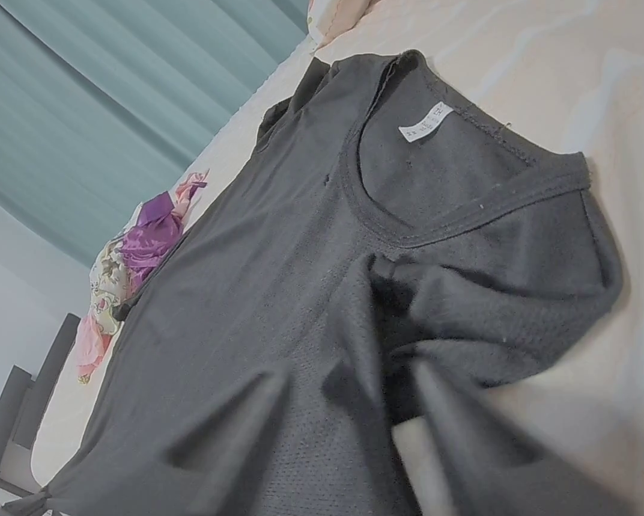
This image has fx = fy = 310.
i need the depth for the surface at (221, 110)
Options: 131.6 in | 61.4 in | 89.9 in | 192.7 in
61.4 in

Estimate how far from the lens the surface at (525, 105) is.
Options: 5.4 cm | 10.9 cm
10.9 cm

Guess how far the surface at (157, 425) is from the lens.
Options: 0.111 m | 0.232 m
0.232 m

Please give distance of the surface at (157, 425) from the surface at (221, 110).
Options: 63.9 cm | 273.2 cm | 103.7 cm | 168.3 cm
168.3 cm

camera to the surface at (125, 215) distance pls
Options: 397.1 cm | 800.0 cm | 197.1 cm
197.1 cm

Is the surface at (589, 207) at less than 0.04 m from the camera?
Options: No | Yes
No

